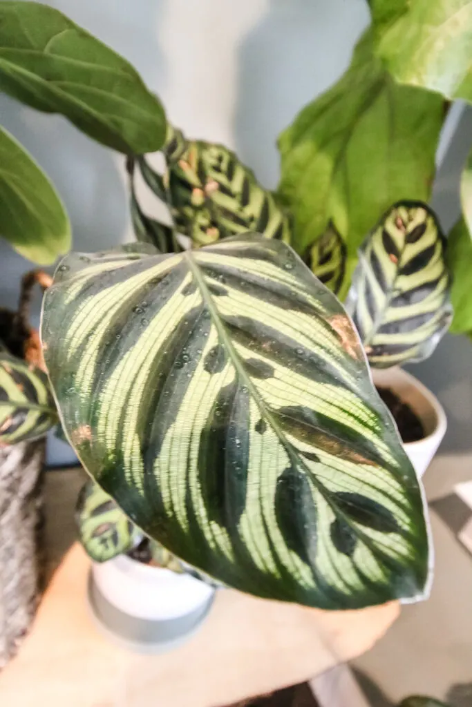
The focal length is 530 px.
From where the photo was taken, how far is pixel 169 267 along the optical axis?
309mm

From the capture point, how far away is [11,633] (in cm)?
53

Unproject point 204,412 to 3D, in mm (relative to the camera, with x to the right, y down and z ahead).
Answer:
(-15, 27, 247)

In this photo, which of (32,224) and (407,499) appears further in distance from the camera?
(32,224)

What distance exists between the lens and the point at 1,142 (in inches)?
16.1

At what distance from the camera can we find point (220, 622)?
608 millimetres

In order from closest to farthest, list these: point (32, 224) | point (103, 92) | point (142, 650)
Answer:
1. point (103, 92)
2. point (32, 224)
3. point (142, 650)

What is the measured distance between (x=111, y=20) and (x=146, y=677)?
2.20 feet

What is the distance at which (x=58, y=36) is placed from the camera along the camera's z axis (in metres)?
0.36

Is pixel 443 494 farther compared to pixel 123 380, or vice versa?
pixel 443 494

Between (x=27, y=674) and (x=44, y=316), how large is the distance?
1.42 feet

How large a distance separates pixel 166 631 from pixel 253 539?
1.33 feet

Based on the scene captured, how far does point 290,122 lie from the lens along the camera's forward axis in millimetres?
652

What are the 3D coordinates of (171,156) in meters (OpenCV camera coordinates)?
(-0.05, -0.16, 0.43)

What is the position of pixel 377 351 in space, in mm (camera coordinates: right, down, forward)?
(113, -1, 422)

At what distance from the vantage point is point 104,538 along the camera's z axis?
444mm

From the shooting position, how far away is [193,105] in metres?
0.61

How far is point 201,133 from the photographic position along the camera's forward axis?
63cm

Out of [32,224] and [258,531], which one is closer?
[258,531]

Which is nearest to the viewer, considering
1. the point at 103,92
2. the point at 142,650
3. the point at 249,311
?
the point at 249,311

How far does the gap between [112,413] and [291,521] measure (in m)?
0.09

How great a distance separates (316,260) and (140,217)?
160 mm

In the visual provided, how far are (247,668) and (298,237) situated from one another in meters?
0.46
